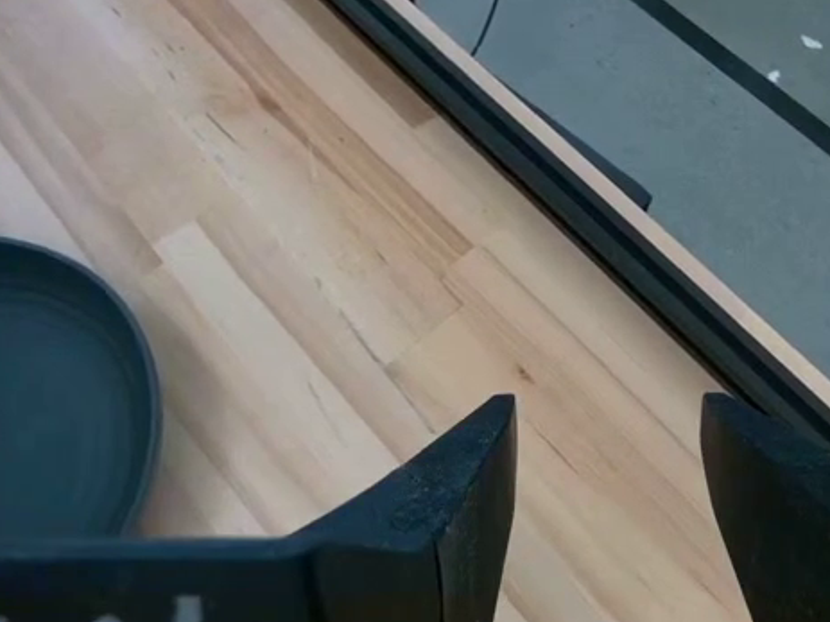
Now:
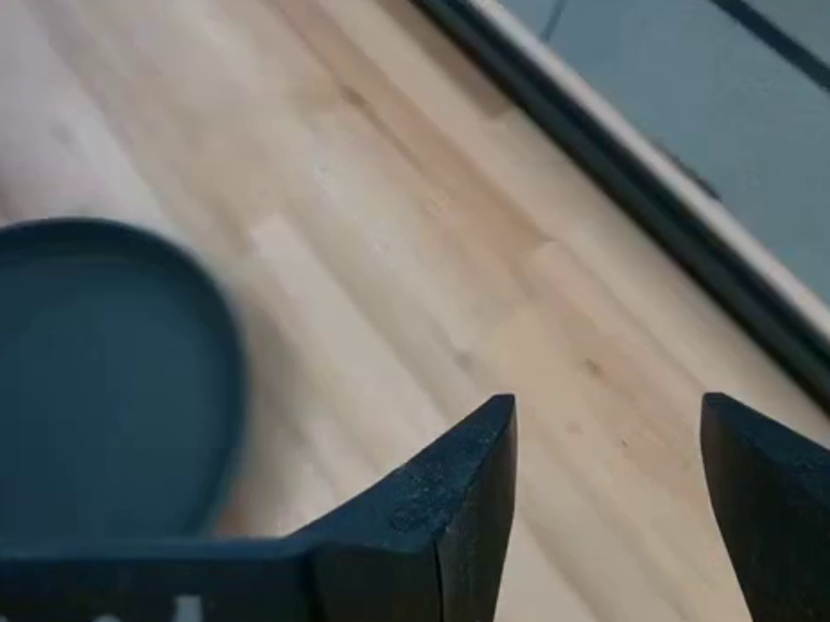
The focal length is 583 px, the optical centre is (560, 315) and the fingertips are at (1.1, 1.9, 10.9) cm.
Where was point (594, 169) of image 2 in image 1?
[520, 175]
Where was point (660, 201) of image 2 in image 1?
[586, 206]
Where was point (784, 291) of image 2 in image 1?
[710, 293]
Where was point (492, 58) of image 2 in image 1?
[415, 67]
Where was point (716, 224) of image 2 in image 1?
[643, 228]
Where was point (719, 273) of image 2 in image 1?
[644, 274]
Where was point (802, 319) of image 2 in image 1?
[728, 321]
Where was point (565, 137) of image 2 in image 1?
[491, 144]
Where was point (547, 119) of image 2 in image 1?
[473, 126]
